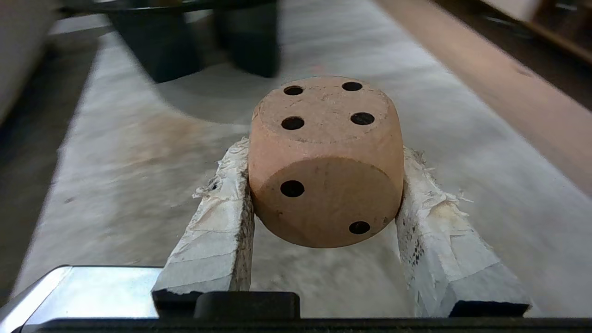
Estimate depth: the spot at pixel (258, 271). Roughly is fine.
Its depth is about 0.75m.
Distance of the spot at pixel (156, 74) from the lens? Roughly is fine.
Approximately 1.27m.
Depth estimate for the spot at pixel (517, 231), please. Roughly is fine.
0.80m, roughly.
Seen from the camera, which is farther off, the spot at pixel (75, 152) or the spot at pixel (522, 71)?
The spot at pixel (522, 71).
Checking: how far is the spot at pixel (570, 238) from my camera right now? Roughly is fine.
0.78m from the camera.
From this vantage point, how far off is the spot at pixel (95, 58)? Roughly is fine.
The spot at pixel (95, 58) sits about 1.49m away.
